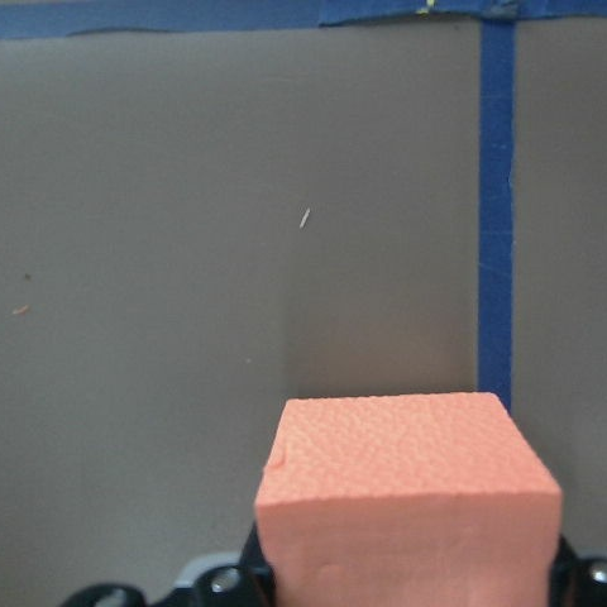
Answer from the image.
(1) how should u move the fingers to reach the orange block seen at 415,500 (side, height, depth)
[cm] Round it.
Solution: Right 0 centimetres, up 2 centimetres and back 4 centimetres.
